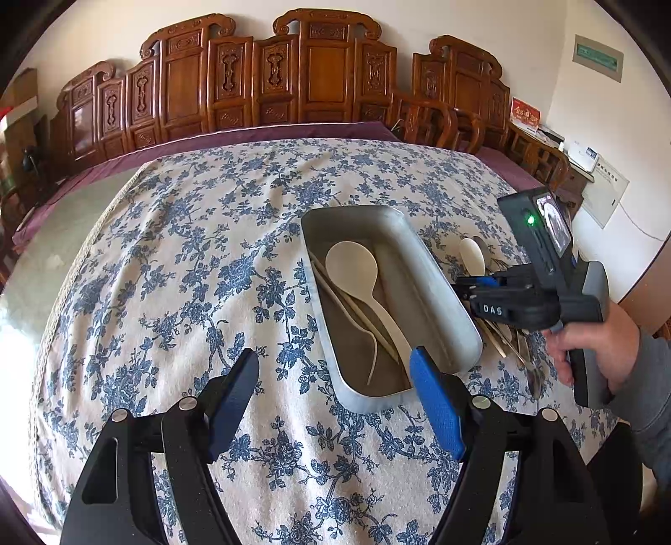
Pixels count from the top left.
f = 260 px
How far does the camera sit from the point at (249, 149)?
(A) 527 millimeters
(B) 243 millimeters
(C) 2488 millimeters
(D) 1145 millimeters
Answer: (A) 527 millimeters
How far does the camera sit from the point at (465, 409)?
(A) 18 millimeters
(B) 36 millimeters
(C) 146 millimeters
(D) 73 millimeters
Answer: (D) 73 millimeters
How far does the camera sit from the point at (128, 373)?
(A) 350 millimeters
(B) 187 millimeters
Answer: (B) 187 millimeters
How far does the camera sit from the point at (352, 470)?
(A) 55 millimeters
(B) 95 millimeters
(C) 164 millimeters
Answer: (C) 164 millimeters
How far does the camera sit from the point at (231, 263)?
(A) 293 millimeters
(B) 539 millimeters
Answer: (A) 293 millimeters
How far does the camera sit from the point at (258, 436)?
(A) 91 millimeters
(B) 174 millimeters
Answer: (B) 174 millimeters
